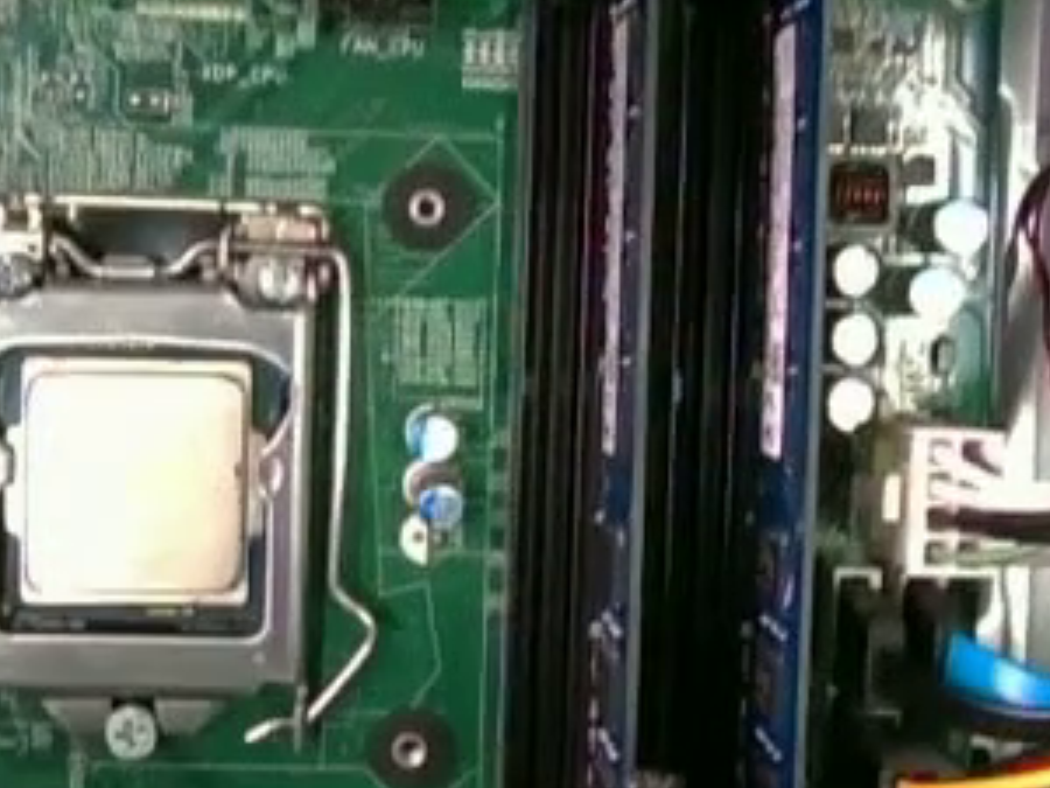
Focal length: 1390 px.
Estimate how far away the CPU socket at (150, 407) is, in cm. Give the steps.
Actual size ~ 6.7 cm
Endpoints: (146, 699), (153, 202)
Size in the image = sqrt((153 - 146)**2 + (699 - 202)**2) = 497 px
Distance = focal length * actual size / size in the image = 1390 * 6.7 / 497 = 18.7 cm
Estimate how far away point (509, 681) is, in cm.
19.1
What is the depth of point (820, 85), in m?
0.16
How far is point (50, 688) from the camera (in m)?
0.18
